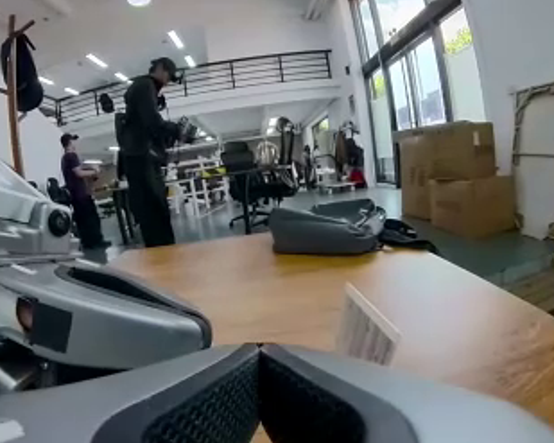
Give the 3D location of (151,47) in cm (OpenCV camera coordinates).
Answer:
(-306.8, -428.9, 554.0)

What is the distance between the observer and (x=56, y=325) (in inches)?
3.57

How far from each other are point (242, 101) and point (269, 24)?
81.56 inches

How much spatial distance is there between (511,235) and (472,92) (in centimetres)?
201.1

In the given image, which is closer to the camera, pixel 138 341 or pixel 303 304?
pixel 138 341

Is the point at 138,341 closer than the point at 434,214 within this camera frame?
Yes

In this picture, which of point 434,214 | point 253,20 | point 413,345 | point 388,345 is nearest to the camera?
point 388,345

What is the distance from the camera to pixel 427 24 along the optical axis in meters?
3.11

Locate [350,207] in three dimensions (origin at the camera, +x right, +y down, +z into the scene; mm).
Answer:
(276, -52, 1003)

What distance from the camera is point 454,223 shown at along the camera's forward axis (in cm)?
218.6

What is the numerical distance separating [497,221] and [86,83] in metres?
8.58

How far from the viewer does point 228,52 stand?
5651 millimetres

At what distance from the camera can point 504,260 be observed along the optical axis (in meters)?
1.53

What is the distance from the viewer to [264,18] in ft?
17.98

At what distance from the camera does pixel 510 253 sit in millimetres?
1612

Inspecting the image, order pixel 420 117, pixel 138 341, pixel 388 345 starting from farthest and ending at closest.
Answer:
pixel 420 117
pixel 388 345
pixel 138 341

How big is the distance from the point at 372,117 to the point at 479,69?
10.932 ft

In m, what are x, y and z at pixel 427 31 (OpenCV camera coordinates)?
(2.269, -2.771, 3.220)

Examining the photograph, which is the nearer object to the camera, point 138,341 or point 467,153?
point 138,341

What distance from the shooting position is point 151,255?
963mm

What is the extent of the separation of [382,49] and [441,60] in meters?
1.54

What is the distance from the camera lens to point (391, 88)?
4629 mm

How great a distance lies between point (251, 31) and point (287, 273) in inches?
265.95
